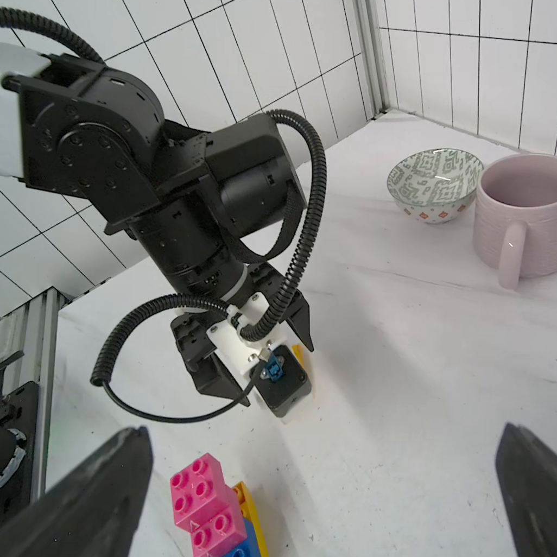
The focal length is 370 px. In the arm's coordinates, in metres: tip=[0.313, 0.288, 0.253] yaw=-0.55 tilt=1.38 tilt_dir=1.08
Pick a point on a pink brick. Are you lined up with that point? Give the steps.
Pink brick: pixel (203, 495)
Going straight down, the gripper lands: below the image
Gap right in the image ≈ -0.128 m
Gap up in the image ≈ 0.052 m
Image right, in the arm's axes = (cos(yaw), sin(yaw)) = (cos(-0.55), sin(-0.55)) = (0.853, -0.523)
Image up, in the arm's axes = (-sin(yaw), cos(yaw)) = (0.523, 0.853)
Move = gap right * image right + gap up * image up = -0.128 * (0.853, -0.523) + 0.052 * (0.523, 0.853) = (-0.082, 0.111) m
Goal = tip + move = (0.313, 0.288) + (-0.082, 0.111) = (0.231, 0.399) m
Distance to move = sqrt((-0.082)^2 + 0.111^2) = 0.138 m
Lined up (within 0.02 m)? 0.138 >= 0.02, so no
